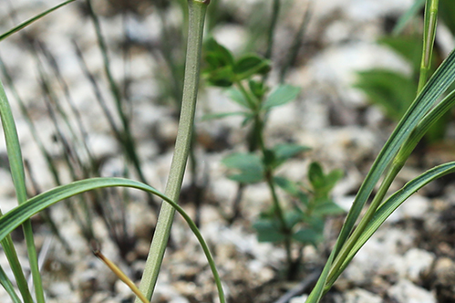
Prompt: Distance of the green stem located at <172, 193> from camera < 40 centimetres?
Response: Yes

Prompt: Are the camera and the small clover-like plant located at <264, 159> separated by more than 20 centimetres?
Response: Yes

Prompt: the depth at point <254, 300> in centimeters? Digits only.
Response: 30.7

